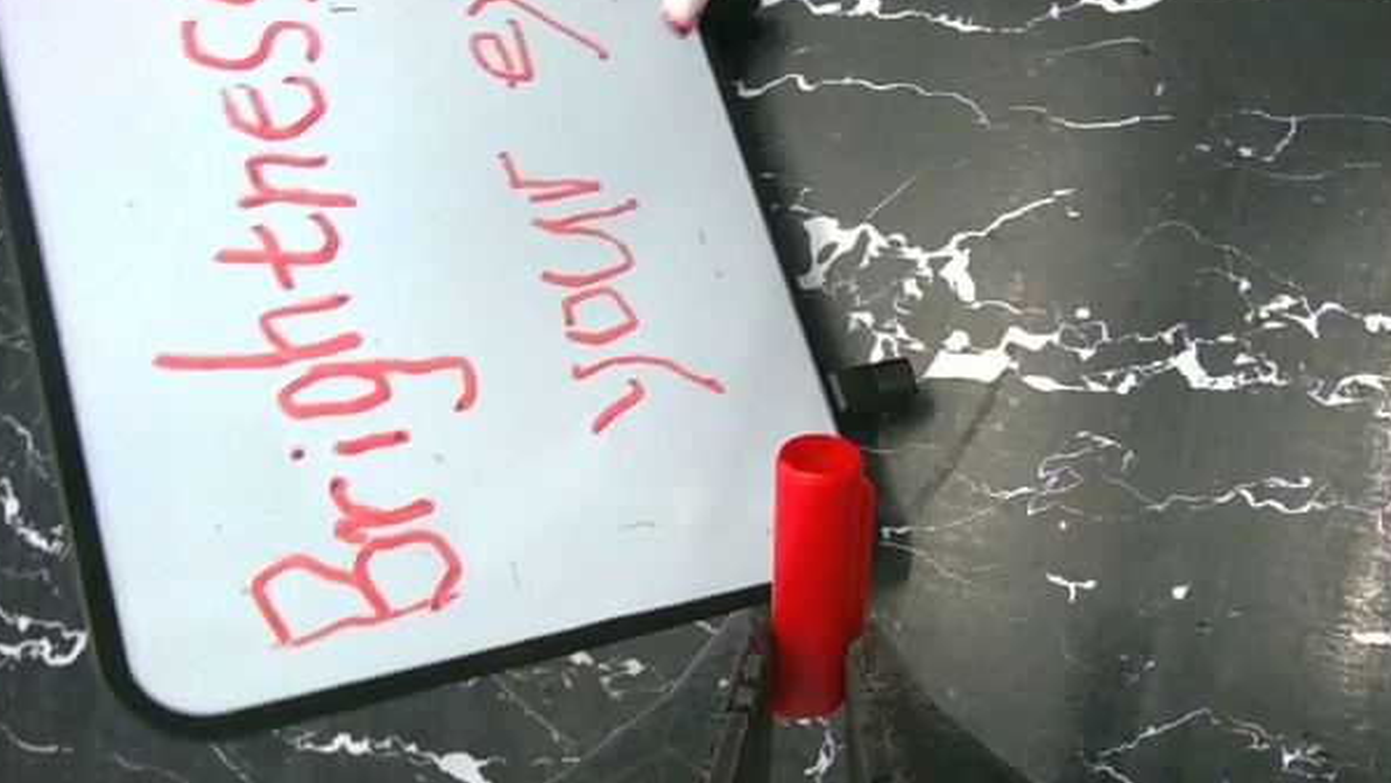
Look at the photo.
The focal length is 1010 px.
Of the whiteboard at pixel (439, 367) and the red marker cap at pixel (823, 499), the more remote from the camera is the whiteboard.
